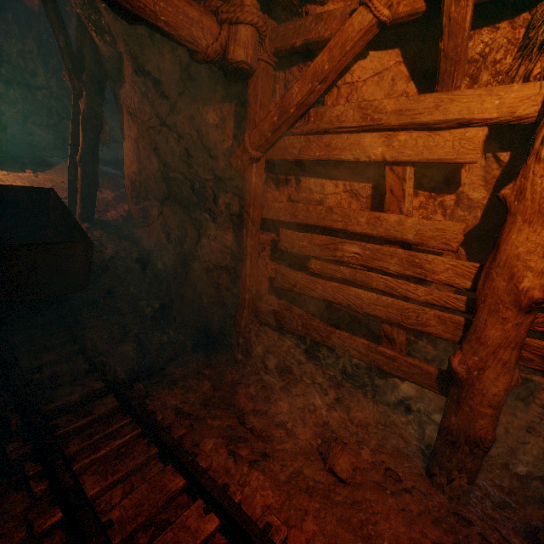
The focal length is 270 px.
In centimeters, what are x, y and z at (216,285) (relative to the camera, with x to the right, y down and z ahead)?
(-91, 22, 445)

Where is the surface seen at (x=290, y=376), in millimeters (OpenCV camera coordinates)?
(245, 1407, 3645)

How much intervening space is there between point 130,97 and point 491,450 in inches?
285

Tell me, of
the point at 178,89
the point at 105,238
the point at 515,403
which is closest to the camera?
the point at 515,403

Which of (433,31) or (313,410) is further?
(313,410)

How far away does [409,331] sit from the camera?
10.6ft

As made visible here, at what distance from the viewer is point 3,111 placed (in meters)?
8.10

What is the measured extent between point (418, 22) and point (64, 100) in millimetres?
10800

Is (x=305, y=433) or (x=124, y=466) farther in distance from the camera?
(x=305, y=433)

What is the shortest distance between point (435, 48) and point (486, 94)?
78cm

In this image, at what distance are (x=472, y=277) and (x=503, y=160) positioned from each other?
107 cm

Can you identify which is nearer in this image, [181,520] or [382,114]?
[181,520]

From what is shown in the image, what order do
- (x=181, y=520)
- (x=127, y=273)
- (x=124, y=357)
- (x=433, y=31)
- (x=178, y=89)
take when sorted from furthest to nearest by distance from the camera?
1. (x=127, y=273)
2. (x=178, y=89)
3. (x=124, y=357)
4. (x=433, y=31)
5. (x=181, y=520)

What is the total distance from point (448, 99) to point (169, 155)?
13.3ft

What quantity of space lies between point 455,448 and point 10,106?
1285 centimetres

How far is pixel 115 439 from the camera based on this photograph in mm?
2531

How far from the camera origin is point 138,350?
157 inches

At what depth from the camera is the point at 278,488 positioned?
7.66 feet

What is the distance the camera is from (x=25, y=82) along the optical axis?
316 inches

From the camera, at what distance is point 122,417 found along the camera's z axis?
2.76 m

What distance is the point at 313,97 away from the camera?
254 cm

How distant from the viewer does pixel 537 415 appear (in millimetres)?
2693

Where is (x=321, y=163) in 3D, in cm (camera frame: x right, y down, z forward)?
(59, -128, 320)
